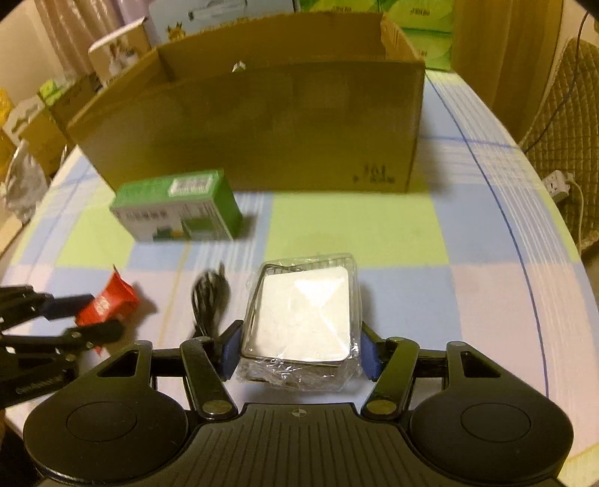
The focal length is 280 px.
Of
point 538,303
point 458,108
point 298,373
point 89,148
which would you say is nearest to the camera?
point 298,373

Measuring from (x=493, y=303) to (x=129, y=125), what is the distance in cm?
33.6

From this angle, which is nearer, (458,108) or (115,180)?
(115,180)

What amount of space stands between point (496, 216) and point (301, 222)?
0.186m

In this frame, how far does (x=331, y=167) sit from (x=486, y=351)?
18.9 cm

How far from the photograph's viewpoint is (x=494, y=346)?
15.7cm

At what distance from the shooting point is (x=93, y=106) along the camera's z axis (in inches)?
8.61

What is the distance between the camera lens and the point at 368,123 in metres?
0.182

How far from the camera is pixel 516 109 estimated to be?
593mm

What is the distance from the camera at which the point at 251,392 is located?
161 mm

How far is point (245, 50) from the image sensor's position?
0.305 metres

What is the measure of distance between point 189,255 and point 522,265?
29.5 centimetres

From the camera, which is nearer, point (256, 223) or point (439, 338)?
point (439, 338)

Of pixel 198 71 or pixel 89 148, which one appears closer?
pixel 89 148

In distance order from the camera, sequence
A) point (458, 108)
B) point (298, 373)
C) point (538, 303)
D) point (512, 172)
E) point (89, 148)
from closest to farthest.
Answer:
point (298, 373)
point (538, 303)
point (89, 148)
point (512, 172)
point (458, 108)

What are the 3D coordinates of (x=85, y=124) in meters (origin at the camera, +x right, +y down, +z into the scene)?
(-0.211, -0.132, 0.192)

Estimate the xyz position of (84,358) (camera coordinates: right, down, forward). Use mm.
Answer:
(-200, 93, 192)

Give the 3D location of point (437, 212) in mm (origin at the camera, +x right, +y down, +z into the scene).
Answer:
(123, -42, 226)

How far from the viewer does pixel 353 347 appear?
112mm

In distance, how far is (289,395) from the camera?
15.1 cm

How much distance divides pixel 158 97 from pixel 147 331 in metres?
0.188

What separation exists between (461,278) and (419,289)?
37 mm

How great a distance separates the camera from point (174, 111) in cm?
18.4
